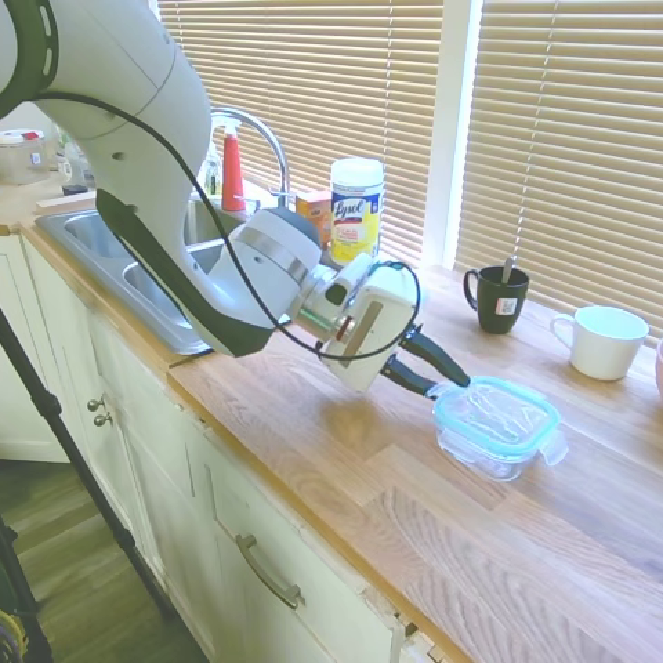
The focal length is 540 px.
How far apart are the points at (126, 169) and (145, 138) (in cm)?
3.1
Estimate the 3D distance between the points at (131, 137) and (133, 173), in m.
0.031
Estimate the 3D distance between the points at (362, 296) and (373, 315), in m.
0.035
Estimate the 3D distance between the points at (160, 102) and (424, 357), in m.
0.414
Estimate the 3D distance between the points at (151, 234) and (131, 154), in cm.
7.3
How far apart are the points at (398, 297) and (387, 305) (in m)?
0.023
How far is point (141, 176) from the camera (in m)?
0.428
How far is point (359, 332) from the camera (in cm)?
69.2
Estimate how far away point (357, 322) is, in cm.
68.4
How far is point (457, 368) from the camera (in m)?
0.675
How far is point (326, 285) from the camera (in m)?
0.673
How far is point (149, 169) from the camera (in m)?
0.426
